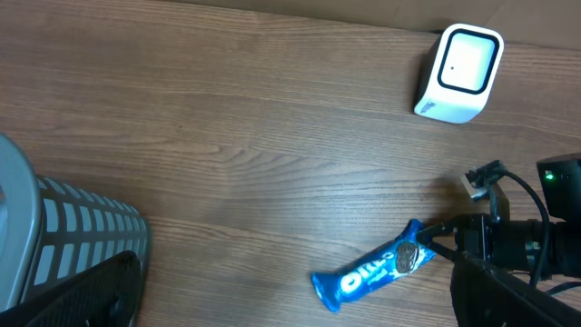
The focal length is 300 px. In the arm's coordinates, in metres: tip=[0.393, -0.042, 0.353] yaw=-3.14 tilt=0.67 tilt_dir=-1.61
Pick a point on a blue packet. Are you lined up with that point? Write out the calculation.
Blue packet: pixel (394, 260)
Going straight down, the gripper lands at: (283, 237)
Error right in the picture ~ 0.158 m
Error up in the picture ~ -0.028 m
Picture right, in the arm's axes = (cos(yaw), sin(yaw)) = (cos(-3.14), sin(-3.14)) = (-1.000, -0.002)
Picture up, in the arm's axes = (-sin(yaw), cos(yaw)) = (0.002, -1.000)
Move = error right * picture right + error up * picture up = 0.158 * (-1.000, -0.002) + (-0.028) * (0.002, -1.000) = (-0.158, 0.028) m
Goal = tip + move = (0.393, -0.042) + (-0.158, 0.028) = (0.235, -0.014) m
Distance to move = sqrt((-0.158)**2 + 0.028**2) = 0.160 m
Lined up (within 0.02 m)? 0.160 >= 0.02, so no
